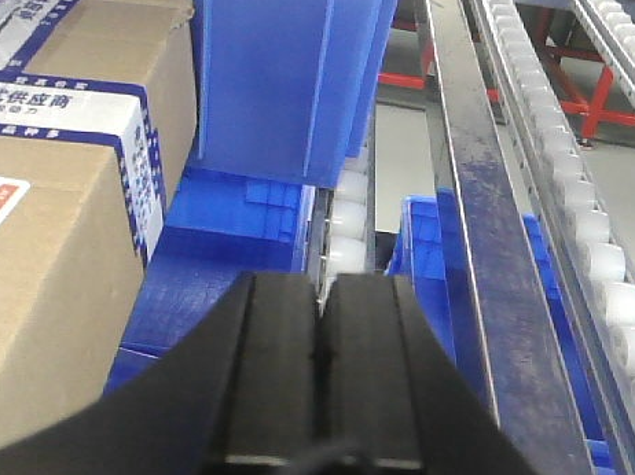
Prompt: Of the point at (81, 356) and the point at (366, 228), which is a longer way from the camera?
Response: point at (366, 228)

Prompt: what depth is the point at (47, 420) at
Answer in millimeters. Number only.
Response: 228

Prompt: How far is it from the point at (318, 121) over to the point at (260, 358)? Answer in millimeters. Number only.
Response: 314

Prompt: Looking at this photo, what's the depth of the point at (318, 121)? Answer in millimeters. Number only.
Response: 398

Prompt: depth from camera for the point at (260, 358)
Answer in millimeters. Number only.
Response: 96

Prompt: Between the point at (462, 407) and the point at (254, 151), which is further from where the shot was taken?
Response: point at (254, 151)

